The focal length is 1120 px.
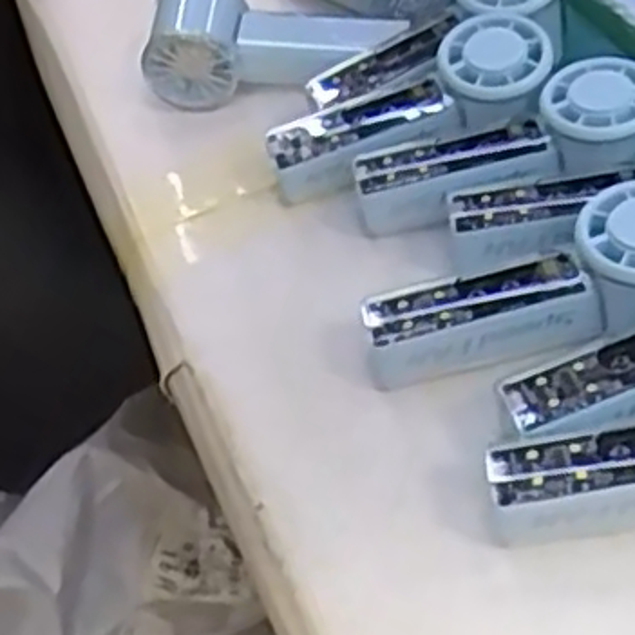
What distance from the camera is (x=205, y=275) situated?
1.799ft

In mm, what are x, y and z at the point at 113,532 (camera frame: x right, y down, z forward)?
(-224, 234, 1275)

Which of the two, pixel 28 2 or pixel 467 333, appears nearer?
pixel 467 333

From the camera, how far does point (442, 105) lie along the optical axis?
0.55 metres

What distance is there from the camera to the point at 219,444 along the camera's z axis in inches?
19.36

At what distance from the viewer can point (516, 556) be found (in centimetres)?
43.3

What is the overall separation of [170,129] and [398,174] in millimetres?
163

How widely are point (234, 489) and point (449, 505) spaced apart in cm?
9.1

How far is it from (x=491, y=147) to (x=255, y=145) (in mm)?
144

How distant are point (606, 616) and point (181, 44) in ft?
1.18

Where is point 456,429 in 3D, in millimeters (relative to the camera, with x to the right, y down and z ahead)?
(58, 46, 472)

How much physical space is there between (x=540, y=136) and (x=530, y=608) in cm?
21.5

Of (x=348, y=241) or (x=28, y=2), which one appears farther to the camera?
(x=28, y=2)

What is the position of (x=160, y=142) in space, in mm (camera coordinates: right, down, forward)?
(-89, -99, 629)

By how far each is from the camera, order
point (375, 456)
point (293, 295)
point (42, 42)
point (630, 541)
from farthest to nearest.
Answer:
point (42, 42) → point (293, 295) → point (375, 456) → point (630, 541)

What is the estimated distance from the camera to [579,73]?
516mm

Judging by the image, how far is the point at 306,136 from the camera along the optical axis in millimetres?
556

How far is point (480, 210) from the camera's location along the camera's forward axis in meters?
0.51

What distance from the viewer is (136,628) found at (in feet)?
3.88

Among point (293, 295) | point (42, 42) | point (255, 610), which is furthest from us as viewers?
point (255, 610)

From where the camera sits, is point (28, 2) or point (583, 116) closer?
point (583, 116)

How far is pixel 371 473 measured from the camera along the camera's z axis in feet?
1.54

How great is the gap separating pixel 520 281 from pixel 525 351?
0.03 metres
